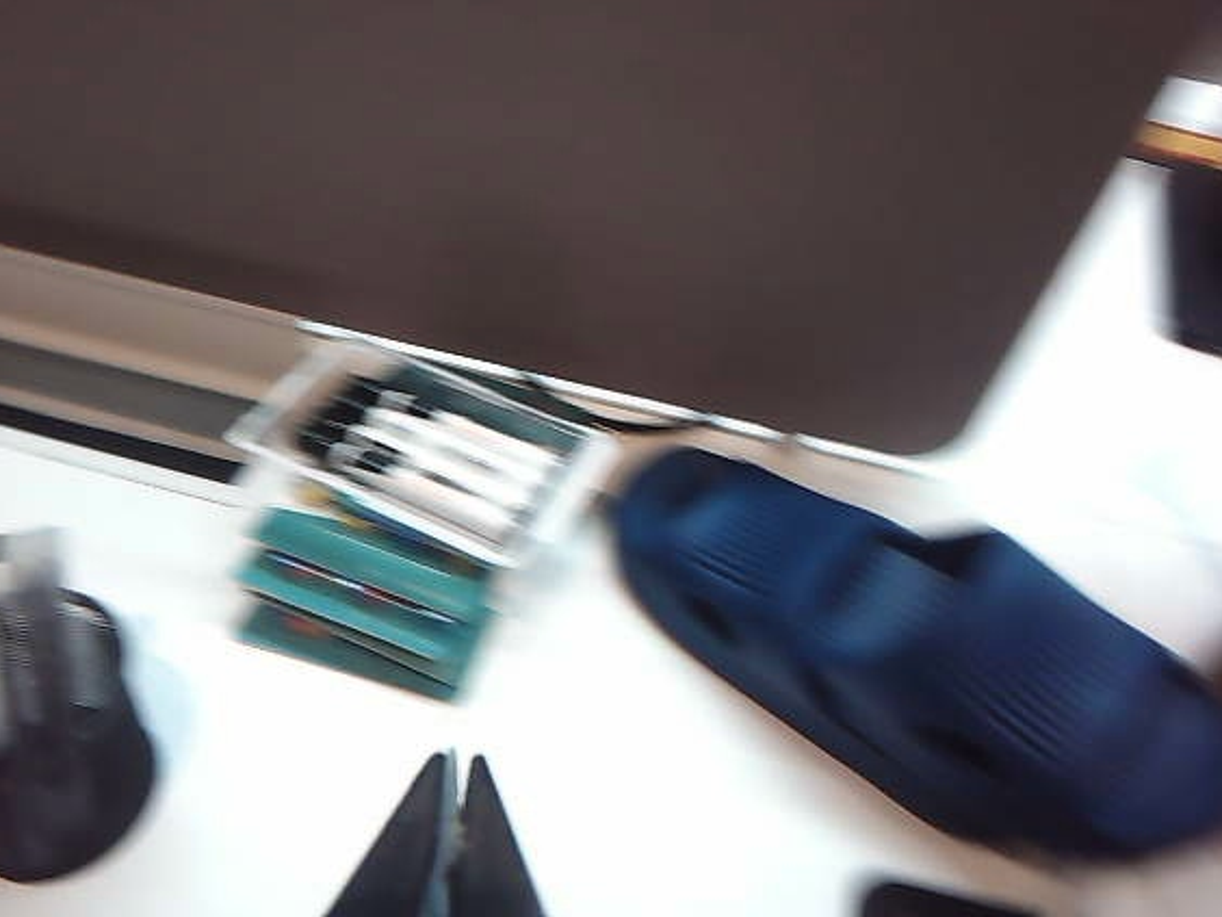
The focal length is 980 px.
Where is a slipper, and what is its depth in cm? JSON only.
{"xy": [943, 666], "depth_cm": 43.0}
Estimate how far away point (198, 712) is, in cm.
49.0
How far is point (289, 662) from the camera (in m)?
0.51
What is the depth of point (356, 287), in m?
0.64
